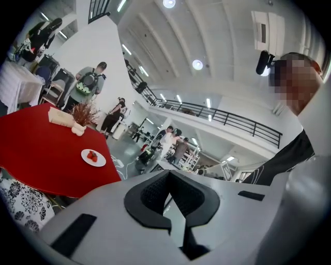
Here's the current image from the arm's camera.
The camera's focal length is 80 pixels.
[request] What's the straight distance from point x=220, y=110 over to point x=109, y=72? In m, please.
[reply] ~4.86m
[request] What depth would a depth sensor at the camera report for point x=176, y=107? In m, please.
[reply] ~4.74m
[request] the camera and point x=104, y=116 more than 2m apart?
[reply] Yes
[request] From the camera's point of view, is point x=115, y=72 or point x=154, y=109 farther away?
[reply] Point x=154, y=109
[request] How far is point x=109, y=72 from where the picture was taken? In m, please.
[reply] ~2.13m
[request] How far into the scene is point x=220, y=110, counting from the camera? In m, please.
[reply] ~3.13m
